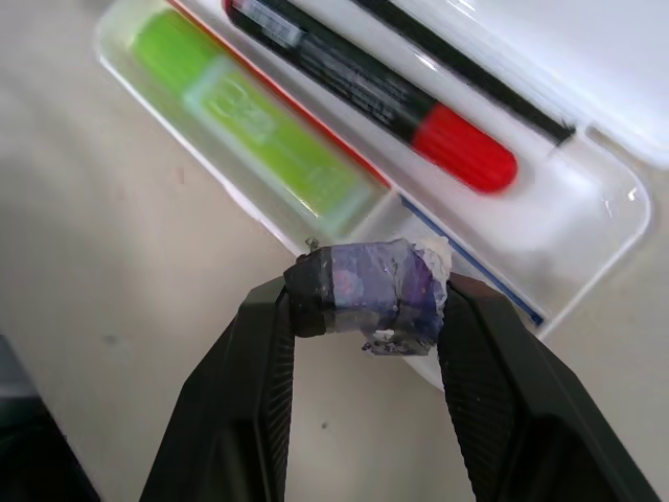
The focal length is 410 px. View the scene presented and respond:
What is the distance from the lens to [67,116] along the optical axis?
0.583 ft

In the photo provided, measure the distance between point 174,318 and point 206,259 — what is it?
0.084 feet

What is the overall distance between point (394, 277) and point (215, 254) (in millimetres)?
93

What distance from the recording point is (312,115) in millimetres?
136

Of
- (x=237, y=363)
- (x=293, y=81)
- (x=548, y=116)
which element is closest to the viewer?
(x=237, y=363)

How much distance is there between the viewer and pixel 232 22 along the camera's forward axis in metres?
0.153

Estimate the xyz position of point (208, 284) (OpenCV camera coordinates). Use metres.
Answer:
(-0.046, 0.013, 0.156)

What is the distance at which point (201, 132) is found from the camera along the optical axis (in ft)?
0.485

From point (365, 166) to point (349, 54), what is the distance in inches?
1.50

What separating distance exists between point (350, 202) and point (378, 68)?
0.146 ft

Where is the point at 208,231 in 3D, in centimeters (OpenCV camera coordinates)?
(-4.7, -0.7, 15.9)

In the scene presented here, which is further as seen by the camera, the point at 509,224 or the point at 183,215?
the point at 183,215

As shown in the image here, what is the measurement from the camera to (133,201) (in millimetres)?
167

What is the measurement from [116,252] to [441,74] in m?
0.141

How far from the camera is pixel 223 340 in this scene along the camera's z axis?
0.072m

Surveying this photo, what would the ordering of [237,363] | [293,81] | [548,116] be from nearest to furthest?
[237,363]
[548,116]
[293,81]

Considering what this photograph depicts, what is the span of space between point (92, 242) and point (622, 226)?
191 mm

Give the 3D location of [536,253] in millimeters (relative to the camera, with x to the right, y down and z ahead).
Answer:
(65, 1, 129)

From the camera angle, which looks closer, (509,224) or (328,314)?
(328,314)

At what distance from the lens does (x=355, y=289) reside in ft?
0.273

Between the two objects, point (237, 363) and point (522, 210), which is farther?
point (522, 210)

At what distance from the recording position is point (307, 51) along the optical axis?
138 millimetres

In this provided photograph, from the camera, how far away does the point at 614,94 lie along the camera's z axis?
0.114m
